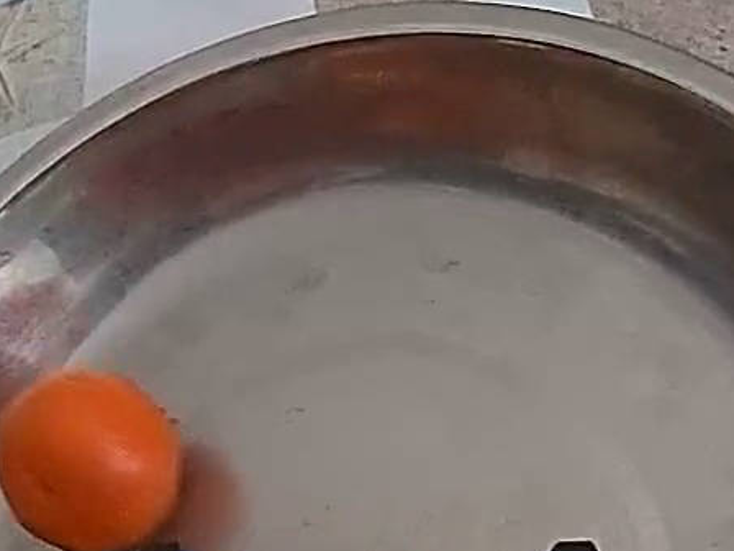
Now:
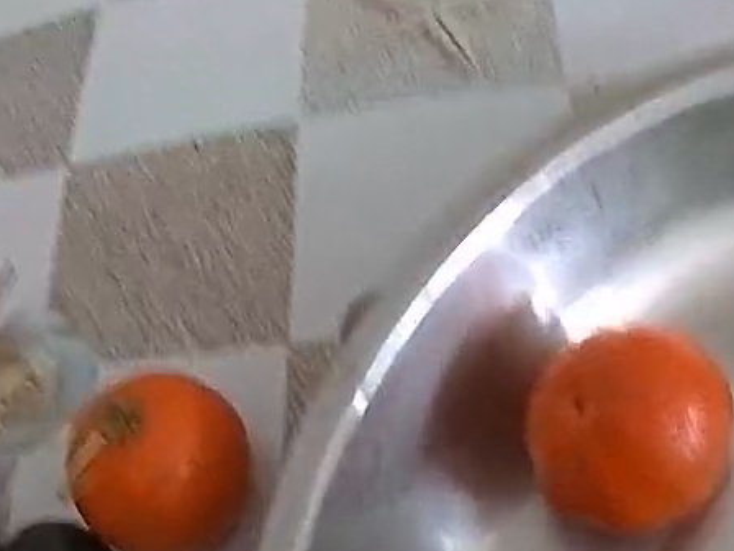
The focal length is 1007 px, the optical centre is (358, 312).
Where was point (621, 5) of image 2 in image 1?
[141, 29]
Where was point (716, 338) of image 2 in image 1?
[164, 334]
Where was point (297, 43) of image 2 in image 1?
out of view
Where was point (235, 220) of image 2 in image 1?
out of view
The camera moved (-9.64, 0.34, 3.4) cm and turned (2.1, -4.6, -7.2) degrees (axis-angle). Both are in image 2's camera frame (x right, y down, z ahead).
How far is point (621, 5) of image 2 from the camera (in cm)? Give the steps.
Same point in image 1: (141, 29)
Lens distortion: too large to triangulate
Depth: about 24.2 cm
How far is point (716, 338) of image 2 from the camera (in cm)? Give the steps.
Same point in image 1: (164, 334)
Lens distortion: too large to triangulate
Depth: about 19.1 cm
